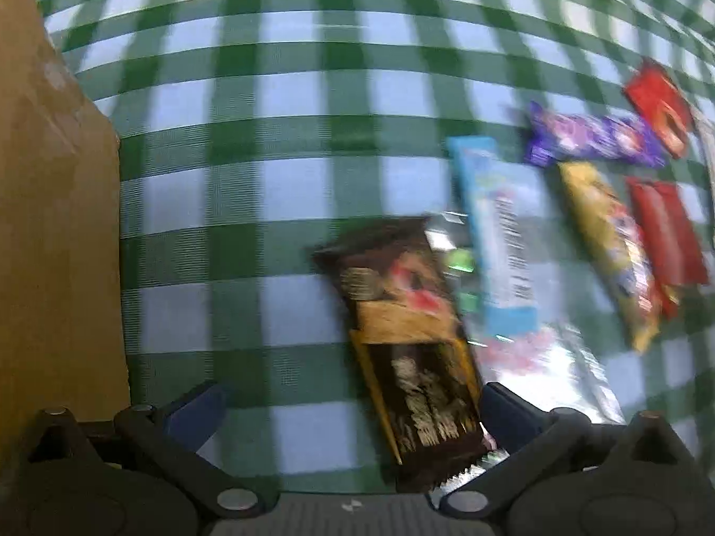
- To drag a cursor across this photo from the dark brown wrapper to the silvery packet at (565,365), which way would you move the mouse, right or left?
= right
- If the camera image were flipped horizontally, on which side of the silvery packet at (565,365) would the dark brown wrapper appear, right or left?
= right
